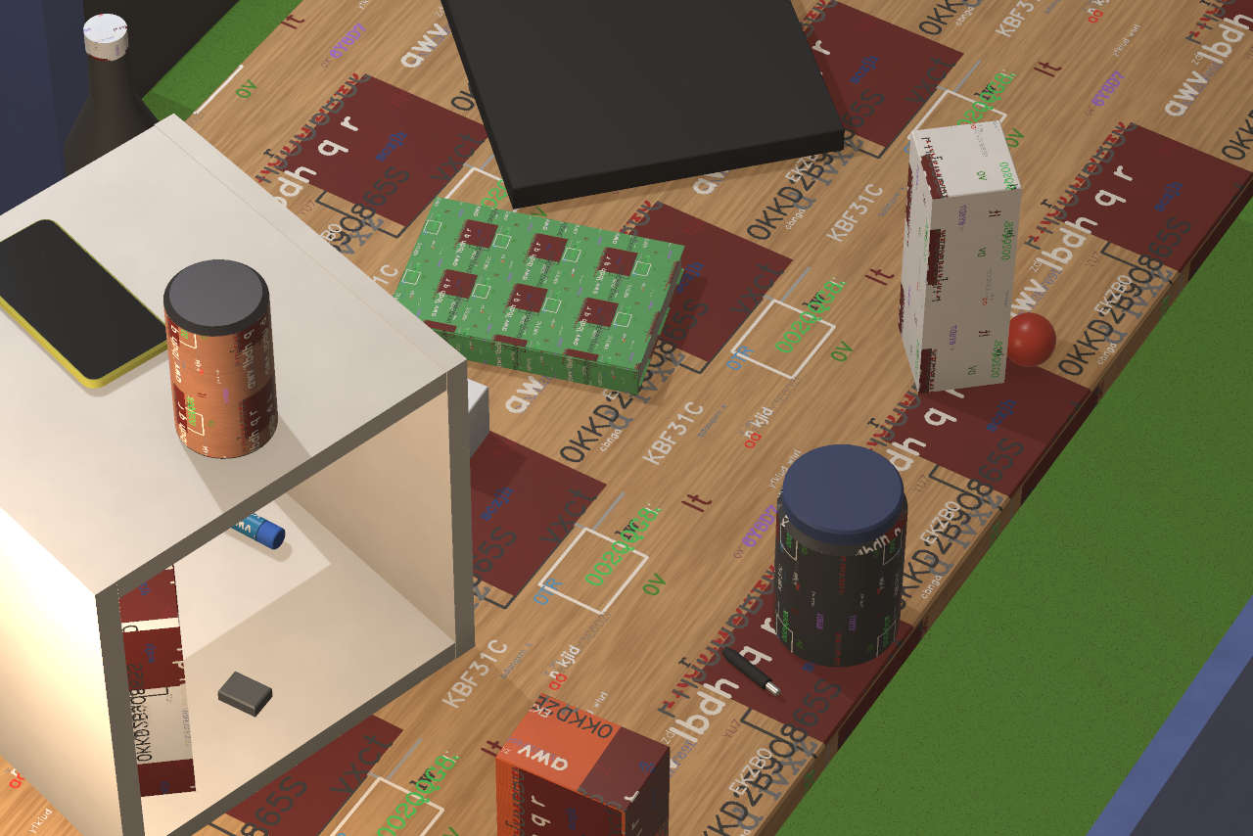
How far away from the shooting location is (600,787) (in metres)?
3.08

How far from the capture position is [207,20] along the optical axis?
509.3 centimetres

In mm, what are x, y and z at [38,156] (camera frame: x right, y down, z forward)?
(-556, -248, 4575)

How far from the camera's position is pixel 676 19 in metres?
3.76

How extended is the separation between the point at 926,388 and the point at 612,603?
304 mm

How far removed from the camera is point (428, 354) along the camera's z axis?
3.14 m

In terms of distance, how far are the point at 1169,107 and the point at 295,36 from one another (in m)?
0.68

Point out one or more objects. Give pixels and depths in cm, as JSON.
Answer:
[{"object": "phone", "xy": [75, 305], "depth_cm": 316.1}, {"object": "ball", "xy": [1030, 340], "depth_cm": 350.9}]

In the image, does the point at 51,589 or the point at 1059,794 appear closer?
the point at 51,589

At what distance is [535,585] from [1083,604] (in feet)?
4.22

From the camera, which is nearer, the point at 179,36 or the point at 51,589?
the point at 51,589

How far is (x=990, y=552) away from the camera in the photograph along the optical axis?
4.62 metres

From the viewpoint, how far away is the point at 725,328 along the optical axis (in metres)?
3.56

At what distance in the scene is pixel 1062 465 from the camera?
4699 mm

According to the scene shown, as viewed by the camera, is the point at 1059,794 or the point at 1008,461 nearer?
the point at 1008,461

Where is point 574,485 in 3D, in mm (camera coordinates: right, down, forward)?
(-37, 48, 3457)

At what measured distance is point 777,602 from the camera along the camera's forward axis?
131.15 inches

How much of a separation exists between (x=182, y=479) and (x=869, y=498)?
1.589 feet
